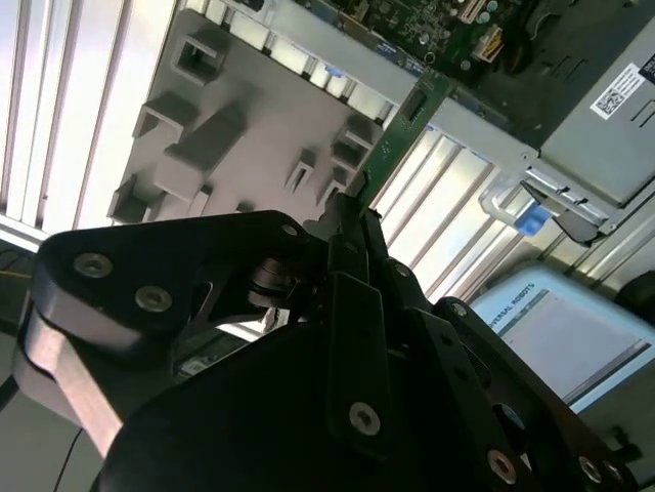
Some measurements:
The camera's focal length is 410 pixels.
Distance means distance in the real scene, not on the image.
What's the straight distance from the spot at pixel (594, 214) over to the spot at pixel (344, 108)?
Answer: The spot at pixel (594, 214) and the spot at pixel (344, 108) sit about 22.1 centimeters from each other.
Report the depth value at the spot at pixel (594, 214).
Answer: In camera coordinates, the spot at pixel (594, 214) has a depth of 23.9 centimeters.
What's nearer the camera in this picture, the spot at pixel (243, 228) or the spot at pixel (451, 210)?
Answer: Of the two, the spot at pixel (243, 228) and the spot at pixel (451, 210), the one nearest the camera is the spot at pixel (243, 228).
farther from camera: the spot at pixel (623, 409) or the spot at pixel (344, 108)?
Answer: Between the spot at pixel (623, 409) and the spot at pixel (344, 108), the one lying at greater depth is the spot at pixel (623, 409).
